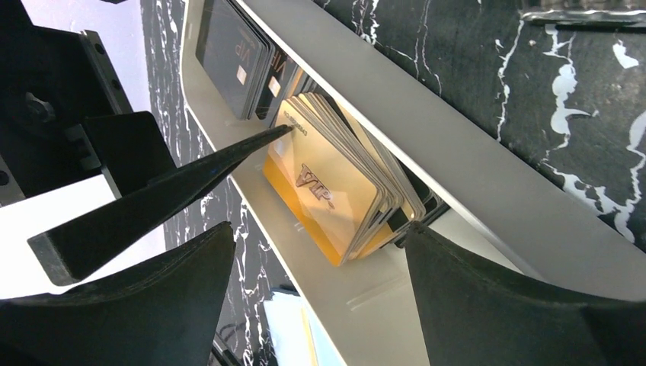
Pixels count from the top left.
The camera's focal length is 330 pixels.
Quick one: the point at <27, 271> or the point at <135, 193>, which is farther out from the camera? -> The point at <27, 271> is the farther one.
Tell me the distance from the camera to the point at <493, 169>. No need to be exact. -> I'd say 5 in.
Kindly provide the distance between the point at <493, 169> and the point at <27, 271>. No need to be exact. -> approx 30 in
Who's farther from the camera here, the point at <74, 266> or the point at <428, 87>? -> The point at <428, 87> sits farther back.
